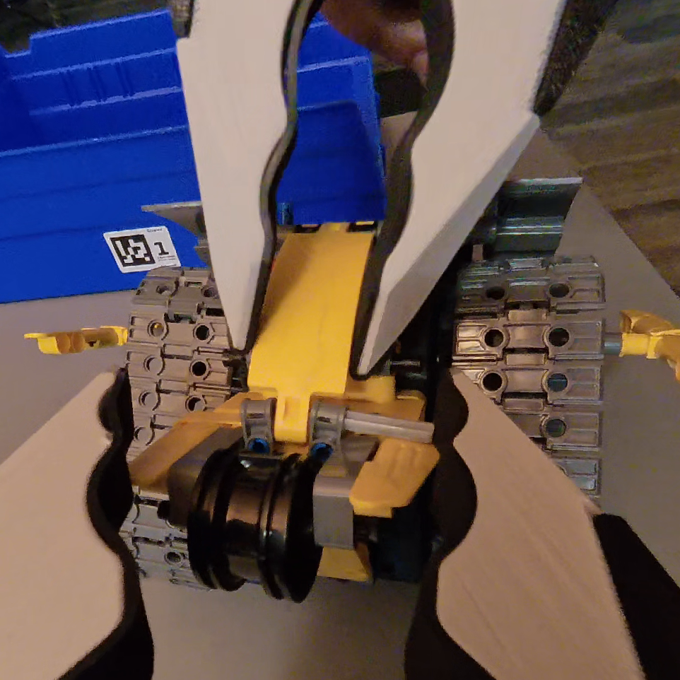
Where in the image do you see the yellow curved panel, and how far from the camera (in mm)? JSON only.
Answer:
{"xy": [312, 312], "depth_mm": 145}

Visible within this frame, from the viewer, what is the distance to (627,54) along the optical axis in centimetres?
244.3

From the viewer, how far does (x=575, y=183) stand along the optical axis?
16.2cm

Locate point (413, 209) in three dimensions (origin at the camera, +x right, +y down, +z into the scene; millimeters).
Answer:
(14, -26, 127)

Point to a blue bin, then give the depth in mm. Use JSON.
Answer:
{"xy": [63, 165], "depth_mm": 309}

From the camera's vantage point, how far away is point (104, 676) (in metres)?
0.059

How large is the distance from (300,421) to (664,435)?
0.653ft

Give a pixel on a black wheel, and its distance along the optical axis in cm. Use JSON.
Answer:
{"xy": [254, 517], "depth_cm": 10.9}

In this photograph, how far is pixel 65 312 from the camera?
0.371 meters

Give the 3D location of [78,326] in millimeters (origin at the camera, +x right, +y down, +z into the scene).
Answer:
(-172, -7, 358)

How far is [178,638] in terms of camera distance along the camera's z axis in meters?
0.204

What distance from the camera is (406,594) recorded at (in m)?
0.214

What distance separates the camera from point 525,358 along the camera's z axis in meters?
0.160

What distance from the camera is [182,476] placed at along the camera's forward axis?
11.7 centimetres
